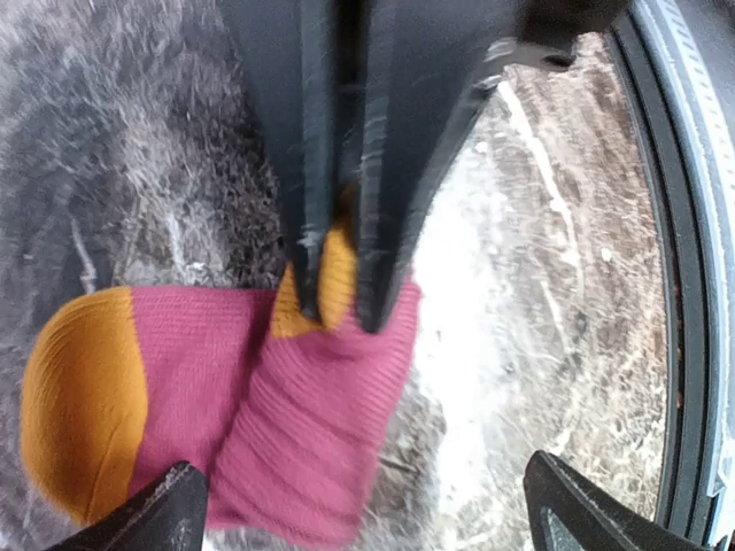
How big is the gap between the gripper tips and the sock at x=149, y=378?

Approx. 6.8 centimetres

